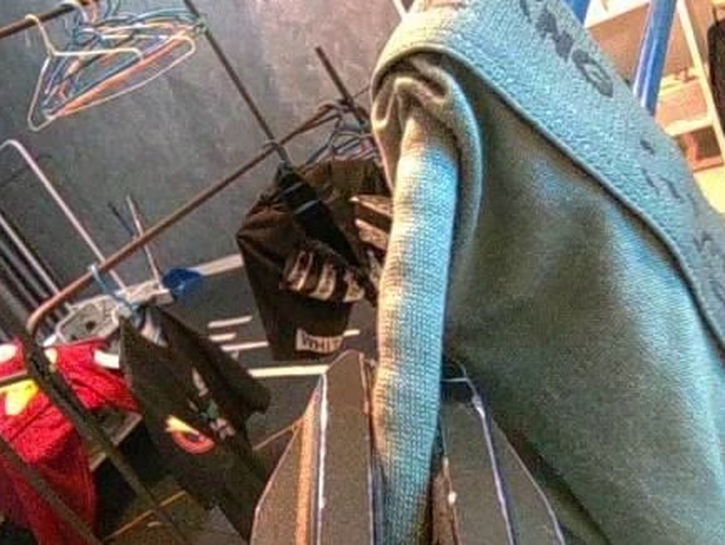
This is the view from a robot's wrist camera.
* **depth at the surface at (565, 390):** 10.4cm
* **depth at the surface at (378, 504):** 7.4cm
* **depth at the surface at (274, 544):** 7.1cm
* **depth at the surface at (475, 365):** 10.6cm
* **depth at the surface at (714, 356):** 12.5cm
